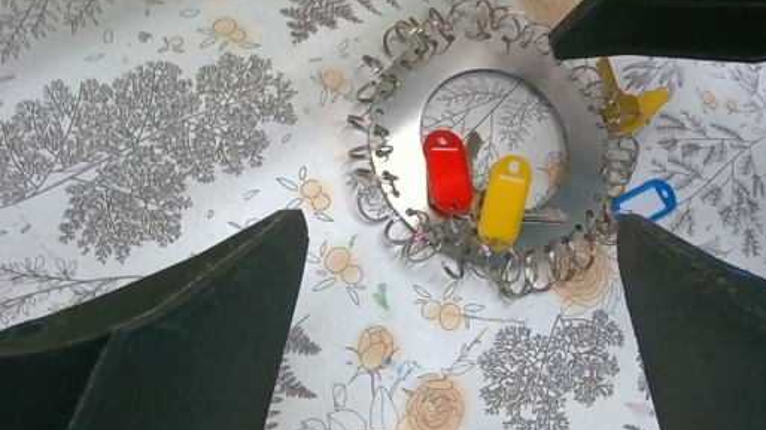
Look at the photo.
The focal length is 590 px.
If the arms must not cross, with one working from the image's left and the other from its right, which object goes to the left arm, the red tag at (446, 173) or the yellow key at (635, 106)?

the red tag

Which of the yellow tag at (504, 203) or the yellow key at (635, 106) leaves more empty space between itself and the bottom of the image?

the yellow key

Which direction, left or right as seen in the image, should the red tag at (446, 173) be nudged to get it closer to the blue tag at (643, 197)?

right

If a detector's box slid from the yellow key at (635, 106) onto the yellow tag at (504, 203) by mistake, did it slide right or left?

left

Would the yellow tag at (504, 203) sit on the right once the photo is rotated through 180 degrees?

no

